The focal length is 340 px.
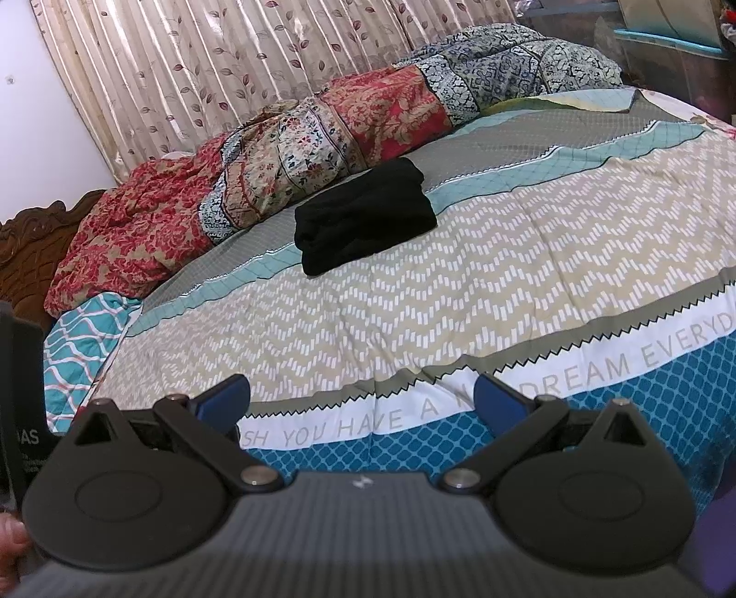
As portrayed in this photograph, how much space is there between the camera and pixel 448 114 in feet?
2.213

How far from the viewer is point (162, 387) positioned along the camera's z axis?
44.9cm

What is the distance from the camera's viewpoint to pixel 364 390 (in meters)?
0.304

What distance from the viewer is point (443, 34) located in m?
1.060

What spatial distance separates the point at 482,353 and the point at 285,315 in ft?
0.916

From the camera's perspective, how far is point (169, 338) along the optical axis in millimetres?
571

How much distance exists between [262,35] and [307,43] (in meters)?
0.180

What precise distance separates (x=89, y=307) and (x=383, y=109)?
3.055 feet

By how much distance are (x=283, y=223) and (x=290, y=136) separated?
234 mm

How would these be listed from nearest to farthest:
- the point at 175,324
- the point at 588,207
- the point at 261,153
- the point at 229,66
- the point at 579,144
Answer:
the point at 588,207, the point at 579,144, the point at 175,324, the point at 261,153, the point at 229,66

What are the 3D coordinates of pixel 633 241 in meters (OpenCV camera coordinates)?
(0.275, -0.052, 0.264)

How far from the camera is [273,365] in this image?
15.43 inches

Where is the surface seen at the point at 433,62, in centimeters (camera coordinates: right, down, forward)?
(17.4, -55.3, 67.6)

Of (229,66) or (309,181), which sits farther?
(229,66)

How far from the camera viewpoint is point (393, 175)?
0.506 meters

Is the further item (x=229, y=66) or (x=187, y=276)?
(x=229, y=66)

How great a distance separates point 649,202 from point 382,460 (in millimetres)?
398

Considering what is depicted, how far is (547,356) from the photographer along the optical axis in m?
0.237

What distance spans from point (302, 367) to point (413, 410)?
15.4 centimetres

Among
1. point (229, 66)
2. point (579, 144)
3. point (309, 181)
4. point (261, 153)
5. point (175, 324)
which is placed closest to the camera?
point (579, 144)

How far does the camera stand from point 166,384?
43.0cm

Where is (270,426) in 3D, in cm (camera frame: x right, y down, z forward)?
(-9.2, 13.6, 32.3)

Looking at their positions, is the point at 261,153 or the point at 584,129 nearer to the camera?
the point at 584,129
